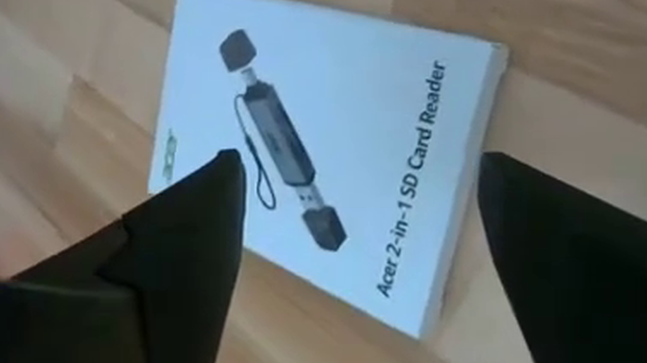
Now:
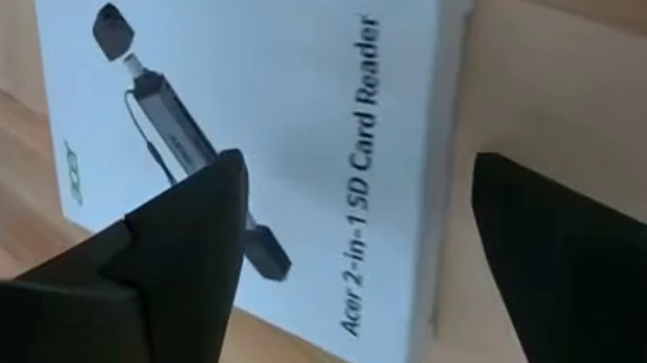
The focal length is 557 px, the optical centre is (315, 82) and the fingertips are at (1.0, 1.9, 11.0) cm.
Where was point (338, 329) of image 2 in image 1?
[374, 291]
